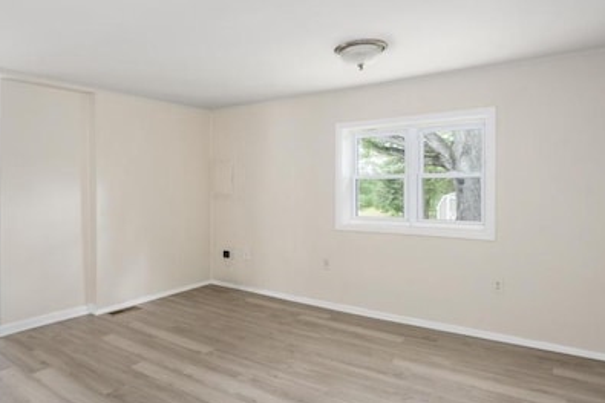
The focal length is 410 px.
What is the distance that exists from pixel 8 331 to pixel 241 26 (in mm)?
3357

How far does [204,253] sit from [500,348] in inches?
139

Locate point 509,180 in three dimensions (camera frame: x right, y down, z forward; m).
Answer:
(1.72, -0.18, 3.80)

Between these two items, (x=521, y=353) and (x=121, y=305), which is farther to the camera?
(x=121, y=305)

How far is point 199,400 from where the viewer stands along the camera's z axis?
2542mm

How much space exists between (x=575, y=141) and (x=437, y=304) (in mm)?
1763

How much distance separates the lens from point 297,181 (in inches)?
192

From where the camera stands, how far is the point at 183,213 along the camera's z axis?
5183 mm

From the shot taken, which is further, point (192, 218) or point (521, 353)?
point (192, 218)

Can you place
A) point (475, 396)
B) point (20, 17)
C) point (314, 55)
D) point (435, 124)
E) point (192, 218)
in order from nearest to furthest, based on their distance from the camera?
point (20, 17)
point (475, 396)
point (314, 55)
point (435, 124)
point (192, 218)

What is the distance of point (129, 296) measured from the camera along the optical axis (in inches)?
175

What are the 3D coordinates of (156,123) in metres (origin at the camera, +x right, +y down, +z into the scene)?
(-1.80, -0.95, 4.79)

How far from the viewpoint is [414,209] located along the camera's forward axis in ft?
14.0

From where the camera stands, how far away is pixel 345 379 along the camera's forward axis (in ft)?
9.74

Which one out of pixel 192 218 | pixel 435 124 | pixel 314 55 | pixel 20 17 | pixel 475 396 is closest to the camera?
pixel 20 17

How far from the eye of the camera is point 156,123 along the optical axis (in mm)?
4785

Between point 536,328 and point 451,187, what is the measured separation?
137 cm

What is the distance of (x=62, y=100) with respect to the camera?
3.86 m

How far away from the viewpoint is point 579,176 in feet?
11.7

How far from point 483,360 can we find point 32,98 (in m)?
4.55

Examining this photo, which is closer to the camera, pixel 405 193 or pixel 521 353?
pixel 521 353

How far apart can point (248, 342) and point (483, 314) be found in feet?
6.86

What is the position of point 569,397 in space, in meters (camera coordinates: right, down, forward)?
(1.65, 1.25, 2.89)
